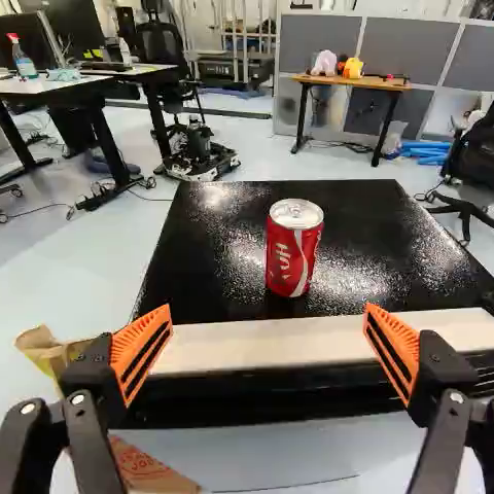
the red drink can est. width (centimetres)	5.7
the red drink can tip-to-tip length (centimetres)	11.6
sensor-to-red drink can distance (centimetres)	24.6
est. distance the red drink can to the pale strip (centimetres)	9.9
